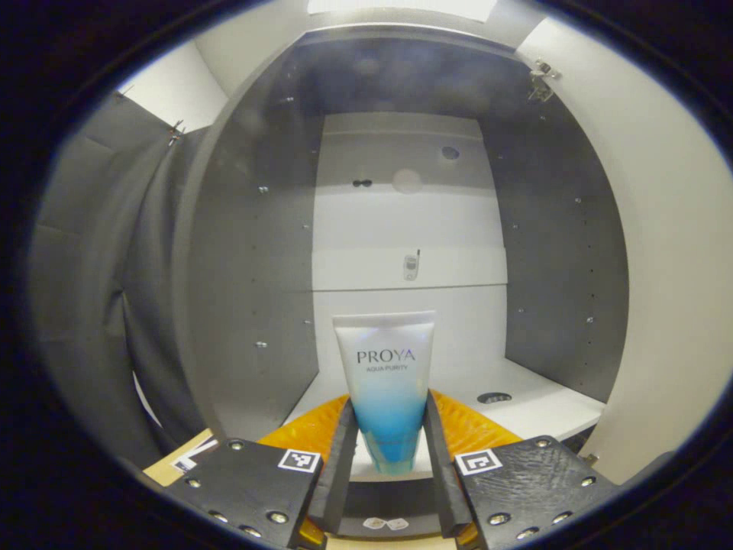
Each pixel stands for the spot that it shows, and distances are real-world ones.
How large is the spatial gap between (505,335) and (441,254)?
226mm

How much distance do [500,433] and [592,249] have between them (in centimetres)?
27.1

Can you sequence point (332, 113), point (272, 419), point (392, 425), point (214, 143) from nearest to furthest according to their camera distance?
1. point (392, 425)
2. point (214, 143)
3. point (272, 419)
4. point (332, 113)

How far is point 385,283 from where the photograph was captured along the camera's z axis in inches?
17.08

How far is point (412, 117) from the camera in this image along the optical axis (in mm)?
483

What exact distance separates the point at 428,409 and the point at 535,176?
1.312 feet

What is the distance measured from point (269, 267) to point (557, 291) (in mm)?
380

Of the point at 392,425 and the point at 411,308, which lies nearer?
the point at 392,425

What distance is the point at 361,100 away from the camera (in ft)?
1.400

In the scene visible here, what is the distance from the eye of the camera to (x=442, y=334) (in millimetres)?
416

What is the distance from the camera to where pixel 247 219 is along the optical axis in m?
0.200

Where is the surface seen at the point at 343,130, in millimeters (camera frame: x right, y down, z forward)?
(-63, -389, 484)

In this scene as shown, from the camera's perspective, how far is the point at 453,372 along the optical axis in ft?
1.295

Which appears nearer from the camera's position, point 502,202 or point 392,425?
point 392,425

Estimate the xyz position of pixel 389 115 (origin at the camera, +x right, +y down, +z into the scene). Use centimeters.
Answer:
(4.4, -45.1, 48.6)

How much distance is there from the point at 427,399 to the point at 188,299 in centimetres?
16.1

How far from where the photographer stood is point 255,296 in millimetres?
218

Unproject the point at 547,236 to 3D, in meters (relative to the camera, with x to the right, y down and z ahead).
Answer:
(0.269, -0.068, 0.287)

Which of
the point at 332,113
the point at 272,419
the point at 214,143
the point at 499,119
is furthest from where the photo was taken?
the point at 332,113

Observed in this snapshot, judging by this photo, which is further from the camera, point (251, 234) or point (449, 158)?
point (449, 158)

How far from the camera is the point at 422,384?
114 millimetres

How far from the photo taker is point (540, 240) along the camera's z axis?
30.7cm

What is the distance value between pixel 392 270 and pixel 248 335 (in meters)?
0.295
